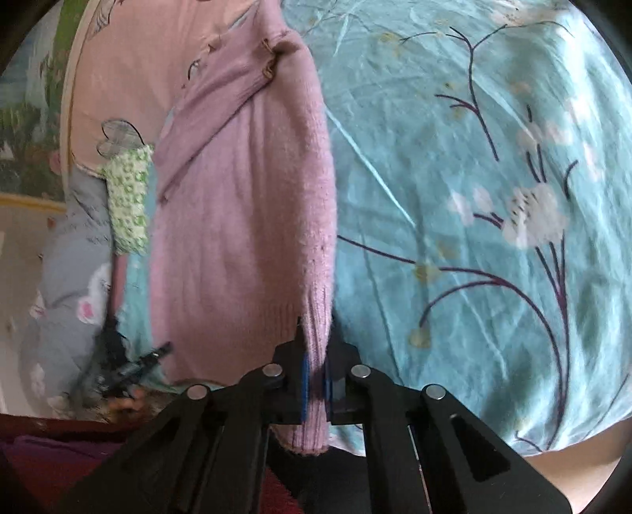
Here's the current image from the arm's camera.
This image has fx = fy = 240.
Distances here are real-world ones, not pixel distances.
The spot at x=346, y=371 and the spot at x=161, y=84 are 69.0 cm apart.
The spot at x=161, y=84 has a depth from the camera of 39.2 cm.
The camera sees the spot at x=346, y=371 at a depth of 7.7 cm.
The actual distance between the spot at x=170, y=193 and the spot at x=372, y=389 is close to 42.8 cm.
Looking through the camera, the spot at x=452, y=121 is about 9.7 cm away.
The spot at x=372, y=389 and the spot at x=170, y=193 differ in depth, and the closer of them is the spot at x=372, y=389.
